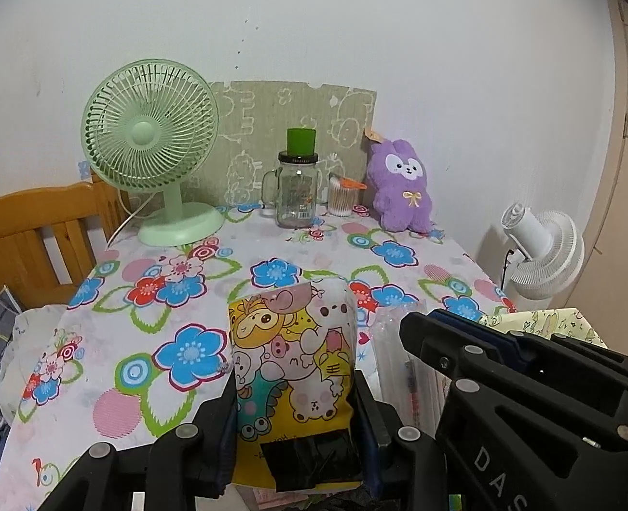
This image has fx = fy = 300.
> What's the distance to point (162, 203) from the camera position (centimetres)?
around 61.0 cm
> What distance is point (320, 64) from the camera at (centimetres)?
around 54.0 cm
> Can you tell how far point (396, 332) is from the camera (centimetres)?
around 15.3 cm
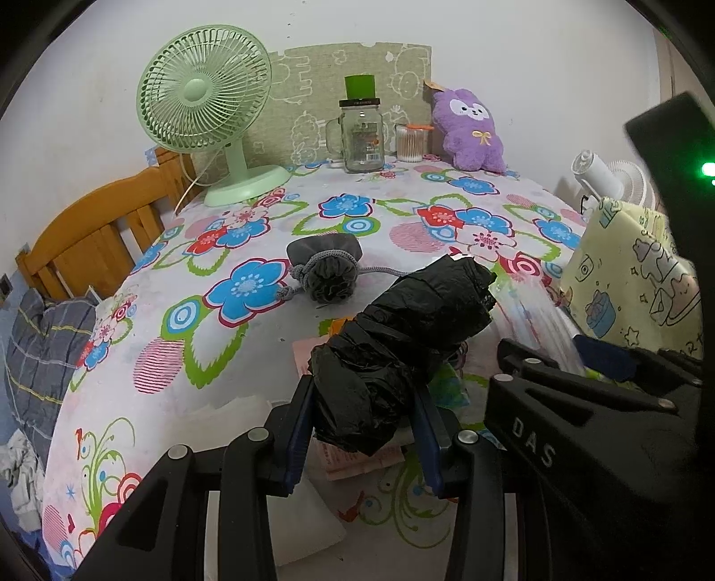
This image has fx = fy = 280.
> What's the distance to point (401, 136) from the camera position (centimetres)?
around 46.5 cm
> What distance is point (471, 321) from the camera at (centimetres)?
around 11.1 cm
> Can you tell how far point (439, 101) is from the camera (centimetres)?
around 43.1 cm
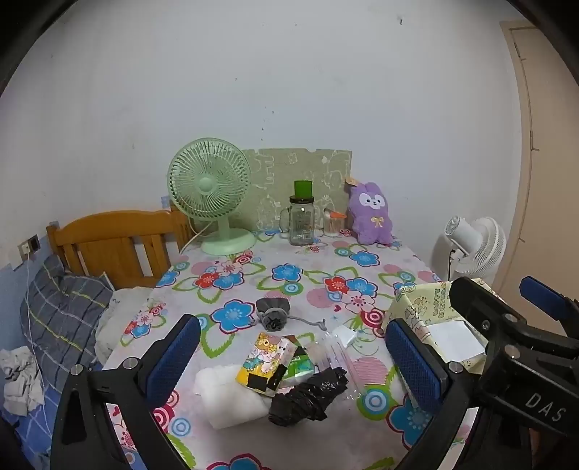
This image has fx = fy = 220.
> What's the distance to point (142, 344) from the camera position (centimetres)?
around 30.1 cm
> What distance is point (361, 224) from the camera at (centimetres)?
around 66.4 cm
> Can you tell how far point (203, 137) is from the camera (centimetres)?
around 62.3 cm
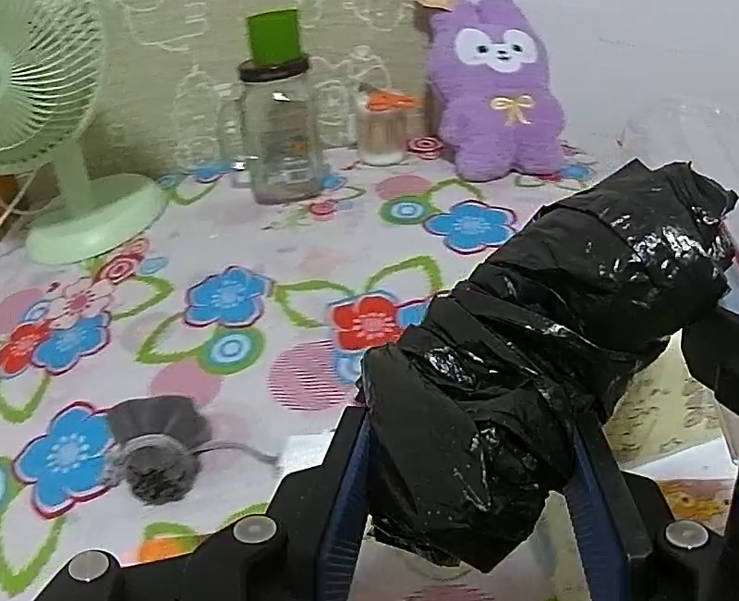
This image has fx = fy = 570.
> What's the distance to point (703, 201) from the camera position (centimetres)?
around 10.3 cm
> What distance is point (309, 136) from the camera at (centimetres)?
around 53.7 cm
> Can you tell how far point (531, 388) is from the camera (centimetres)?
around 10.3 cm
